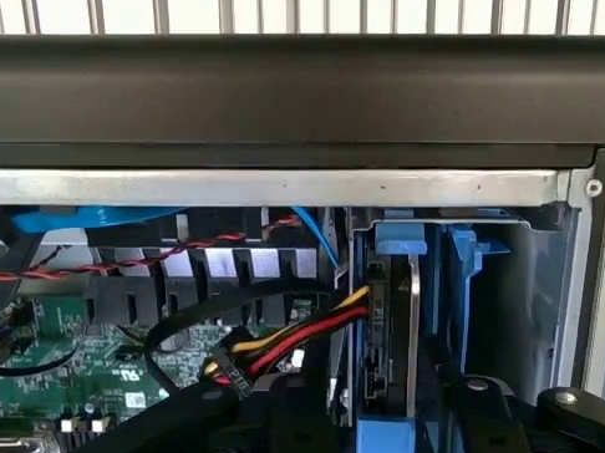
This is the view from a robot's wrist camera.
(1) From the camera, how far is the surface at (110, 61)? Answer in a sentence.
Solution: From the lens, the surface at (110, 61) is about 0.14m away.
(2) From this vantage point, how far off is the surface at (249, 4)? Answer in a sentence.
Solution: The image puts the surface at (249, 4) at a depth of 0.30m.
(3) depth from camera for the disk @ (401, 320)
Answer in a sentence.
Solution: The estimated depth of the disk @ (401, 320) from the camera is 0.17m.
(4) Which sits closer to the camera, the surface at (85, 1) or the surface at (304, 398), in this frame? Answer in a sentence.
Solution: Of the surface at (85, 1) and the surface at (304, 398), the lower depth value goes to the surface at (304, 398).
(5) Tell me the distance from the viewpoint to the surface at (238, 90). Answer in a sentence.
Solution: The depth of the surface at (238, 90) is 0.14m.
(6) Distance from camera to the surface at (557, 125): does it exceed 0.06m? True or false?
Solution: true
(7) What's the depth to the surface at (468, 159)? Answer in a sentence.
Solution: Measured from the camera, the surface at (468, 159) is 0.14m away.
